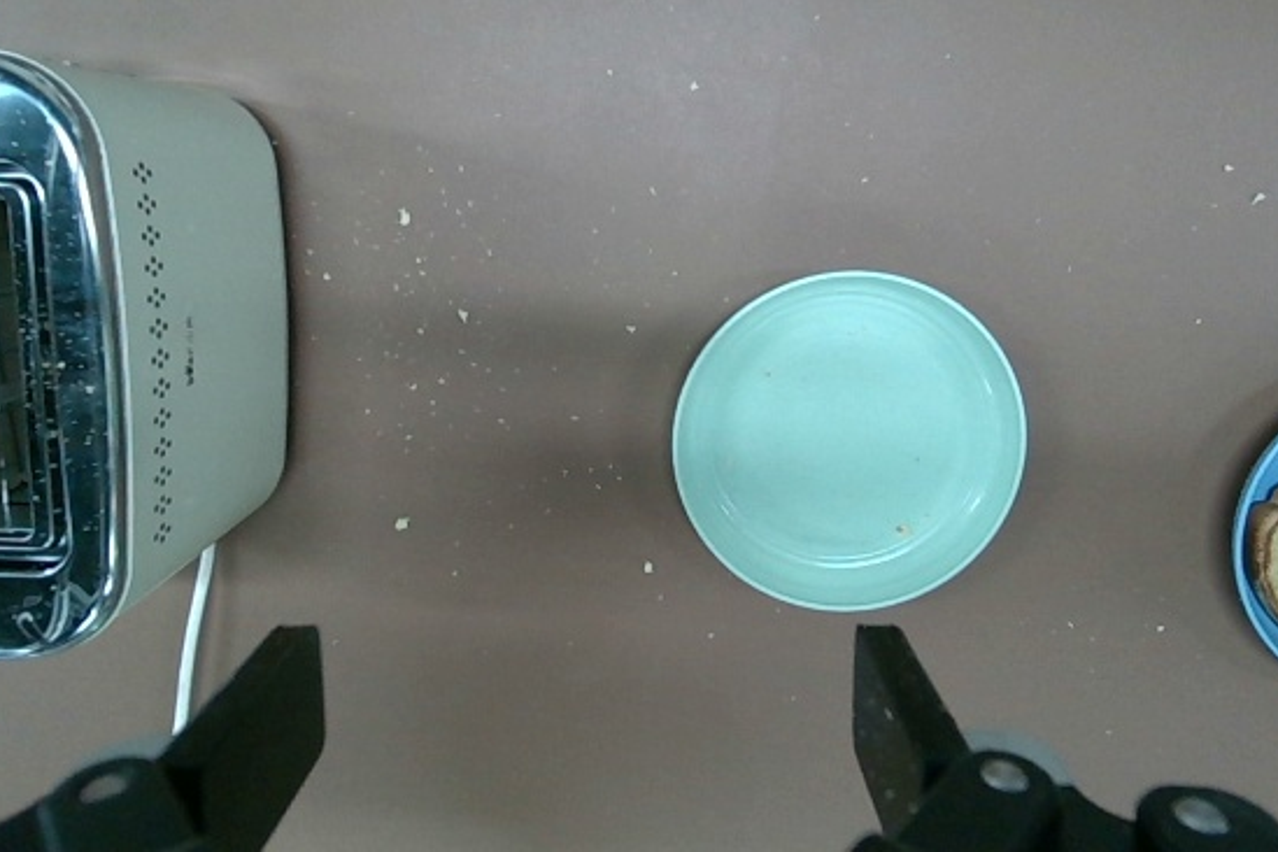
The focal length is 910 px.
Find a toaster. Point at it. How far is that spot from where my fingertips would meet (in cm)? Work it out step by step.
Where the fingertips would meet: at (590, 644), depth ≈ 16.4 cm
Toaster: at (94, 282), depth ≈ 34.5 cm
Forward = object depth − fingertip depth = 34.5 − 16.4 = 18.1 cm
Right of the fingertips ≈ -20.3 cm
Down from the fingertips ≈ -7.0 cm
Straight-line distance = √(forward² + right² + down²) = √(18.1² + (-20.3)² + (-7.0)²) = 28.1 cm
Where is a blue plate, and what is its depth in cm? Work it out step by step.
Pixel: (850, 438)
Edges: (673, 441), (1025, 441)
Apparent size = 1025 − 673 = 352 px
Actual size ≈ 19.8 cm
Distance from the camera = focal length × actual size ÷ apparent size = 910 × 19.8 ÷ 352 = 51.2 cm
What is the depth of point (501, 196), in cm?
51.3
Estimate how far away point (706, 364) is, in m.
0.508
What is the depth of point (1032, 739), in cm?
55.2
